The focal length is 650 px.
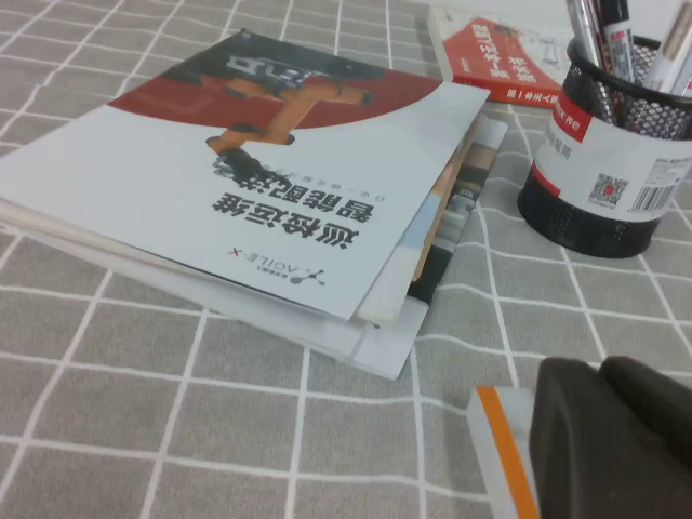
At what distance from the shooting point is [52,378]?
0.869ft

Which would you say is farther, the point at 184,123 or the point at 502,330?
the point at 184,123

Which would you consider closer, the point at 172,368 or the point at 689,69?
the point at 172,368

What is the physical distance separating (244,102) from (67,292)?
0.653 feet

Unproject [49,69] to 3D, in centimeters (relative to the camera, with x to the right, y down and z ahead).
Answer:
(-20.7, -14.3, 47.3)

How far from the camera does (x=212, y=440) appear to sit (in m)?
0.252

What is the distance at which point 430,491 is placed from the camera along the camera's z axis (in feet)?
0.816

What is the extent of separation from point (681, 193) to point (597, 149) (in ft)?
0.504

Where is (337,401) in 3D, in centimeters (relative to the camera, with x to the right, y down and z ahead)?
(0.0, 5.6, 27.5)

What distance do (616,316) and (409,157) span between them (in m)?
0.152

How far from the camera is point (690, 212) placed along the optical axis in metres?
0.442

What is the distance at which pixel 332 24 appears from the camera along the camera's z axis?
2.043 ft

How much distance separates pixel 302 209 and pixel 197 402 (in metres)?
0.128

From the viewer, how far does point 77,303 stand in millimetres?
299

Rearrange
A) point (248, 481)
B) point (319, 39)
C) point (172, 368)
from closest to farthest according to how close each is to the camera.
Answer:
point (248, 481) < point (172, 368) < point (319, 39)

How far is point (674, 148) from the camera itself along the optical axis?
1.110 feet

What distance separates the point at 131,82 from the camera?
18.68 inches

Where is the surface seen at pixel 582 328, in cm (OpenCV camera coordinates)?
(12.3, 3.0, 33.4)

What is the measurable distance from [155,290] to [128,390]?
0.200ft

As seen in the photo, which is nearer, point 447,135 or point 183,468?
point 183,468

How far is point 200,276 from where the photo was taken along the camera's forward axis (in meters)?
0.308

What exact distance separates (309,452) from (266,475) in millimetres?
19

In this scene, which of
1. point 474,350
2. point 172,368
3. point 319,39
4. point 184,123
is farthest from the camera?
point 319,39
